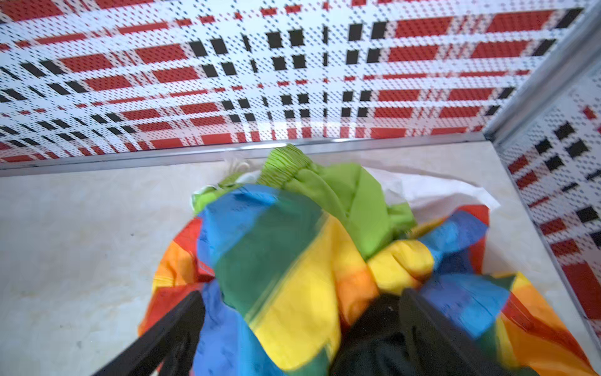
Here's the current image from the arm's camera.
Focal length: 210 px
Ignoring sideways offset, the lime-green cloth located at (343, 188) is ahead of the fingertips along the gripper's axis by 0.153 meters.
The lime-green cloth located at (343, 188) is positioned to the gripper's right.
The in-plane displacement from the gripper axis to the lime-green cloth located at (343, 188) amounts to 0.048 meters to the right and 0.027 meters down.
